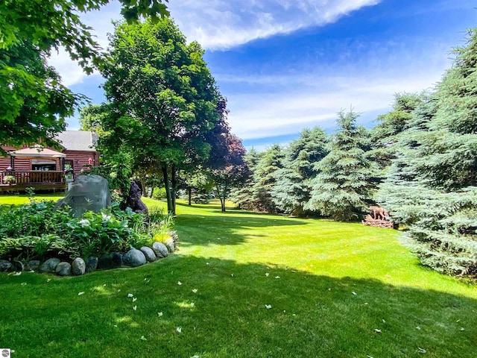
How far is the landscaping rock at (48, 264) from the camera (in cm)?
398.4
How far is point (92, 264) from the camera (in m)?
4.15
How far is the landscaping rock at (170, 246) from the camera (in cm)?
563.9
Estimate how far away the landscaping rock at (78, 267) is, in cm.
397.1
